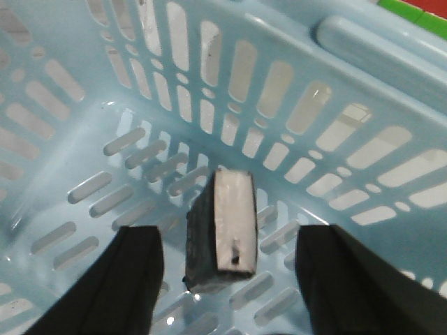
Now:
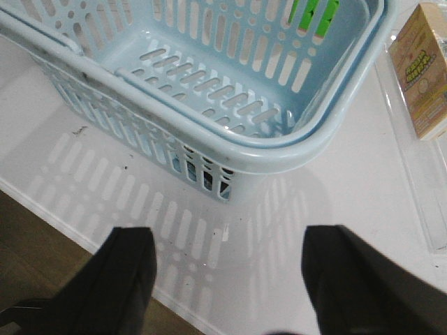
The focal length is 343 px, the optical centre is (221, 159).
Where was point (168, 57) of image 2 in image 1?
[149, 145]
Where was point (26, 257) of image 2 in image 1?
hidden
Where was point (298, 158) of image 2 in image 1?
out of view
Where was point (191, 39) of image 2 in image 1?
[184, 121]
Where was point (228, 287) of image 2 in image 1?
out of view
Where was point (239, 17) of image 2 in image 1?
[266, 126]
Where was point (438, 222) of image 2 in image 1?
out of view
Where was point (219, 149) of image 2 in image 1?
out of view
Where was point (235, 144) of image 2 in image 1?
out of view
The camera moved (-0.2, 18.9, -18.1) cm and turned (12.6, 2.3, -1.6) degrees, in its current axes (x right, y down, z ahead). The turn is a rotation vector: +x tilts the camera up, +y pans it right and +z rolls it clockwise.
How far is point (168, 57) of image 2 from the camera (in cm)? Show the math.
Match in image 1: (149, 145)
Lens distortion: small
Corrected for the turn = (149, 145) rotated by (-12.6, -2.3, 1.6) degrees = (133, 219)
Disparity in y = 219 - 57 = 162 px
Pixels from centre = 219 - 159 = 60 px
Depth = (focal length * move down - pixels from centre * move ahead) / disparity = (343 * 18.9 - 60 * (-18.1)) / 162 = (6482.7 - (-1086)) / 162 = 7568.7 / 162 = 46.7 cm
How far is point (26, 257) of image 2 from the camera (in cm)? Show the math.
Match in image 1: hidden, so can't triangulate
Estimated depth ~ 107.5 cm
